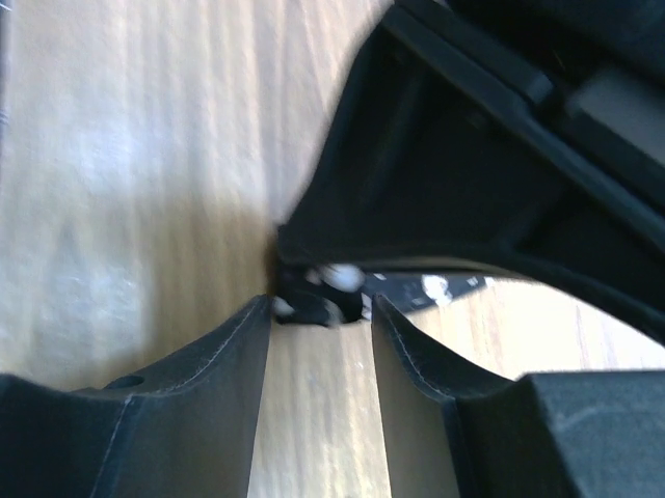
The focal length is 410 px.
Given the surface at (475, 386) and the surface at (74, 287), return the one closer to the camera.
=> Going with the surface at (475, 386).
What's the distance from my viewpoint to the surface at (282, 160)? Roughly is fine.
=> Estimated at 7 in.
how far the surface at (282, 160) from the surface at (475, 386)
Roughly is fine.
=> The distance is about 5 in.
Can you tell how far the surface at (426, 100) is from the camera? Roughly is fine.
=> Somewhere near 4 in.
Less than 2.2 in between the lens and the surface at (132, 160)?
=> No.
